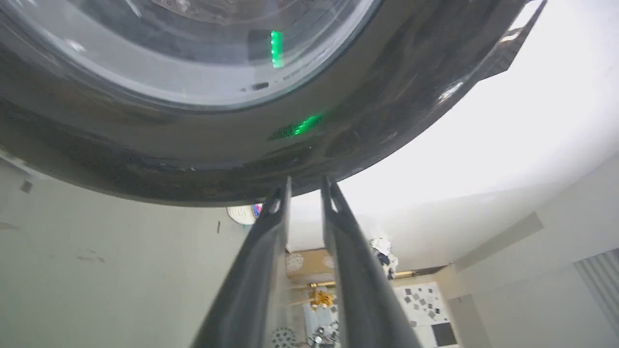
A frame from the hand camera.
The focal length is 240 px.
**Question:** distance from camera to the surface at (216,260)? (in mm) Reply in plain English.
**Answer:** 1054 mm from the camera.

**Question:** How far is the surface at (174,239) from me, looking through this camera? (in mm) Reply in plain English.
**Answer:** I'd say 811 mm.

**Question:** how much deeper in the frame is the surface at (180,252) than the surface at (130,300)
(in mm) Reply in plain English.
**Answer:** About 235 mm further away.

